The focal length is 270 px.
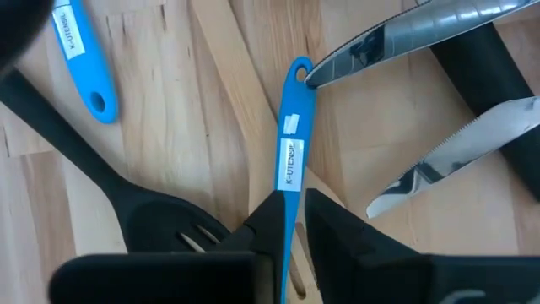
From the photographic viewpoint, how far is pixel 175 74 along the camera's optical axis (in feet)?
0.541

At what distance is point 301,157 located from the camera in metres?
0.139

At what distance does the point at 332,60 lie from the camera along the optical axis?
5.01 inches

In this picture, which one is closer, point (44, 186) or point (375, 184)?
point (375, 184)

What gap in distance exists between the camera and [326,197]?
9.6cm

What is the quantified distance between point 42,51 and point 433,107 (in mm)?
241

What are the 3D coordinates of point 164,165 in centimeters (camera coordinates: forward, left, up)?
(16.7, 6.6, -0.6)

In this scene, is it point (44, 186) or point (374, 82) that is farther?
point (44, 186)

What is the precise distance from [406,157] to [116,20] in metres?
0.192

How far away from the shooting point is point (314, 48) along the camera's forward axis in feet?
0.510

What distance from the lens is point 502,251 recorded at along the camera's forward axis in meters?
0.147

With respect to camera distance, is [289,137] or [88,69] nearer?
[289,137]

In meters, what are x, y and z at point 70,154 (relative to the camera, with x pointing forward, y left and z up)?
(0.159, 0.118, 0.000)

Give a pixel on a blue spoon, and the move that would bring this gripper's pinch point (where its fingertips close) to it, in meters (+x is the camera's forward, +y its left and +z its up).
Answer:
[289,165], offset (0.030, 0.001, 0.014)

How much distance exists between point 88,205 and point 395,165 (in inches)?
7.46

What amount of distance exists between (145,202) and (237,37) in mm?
108

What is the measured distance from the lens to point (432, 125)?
149 mm

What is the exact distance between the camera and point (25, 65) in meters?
0.175
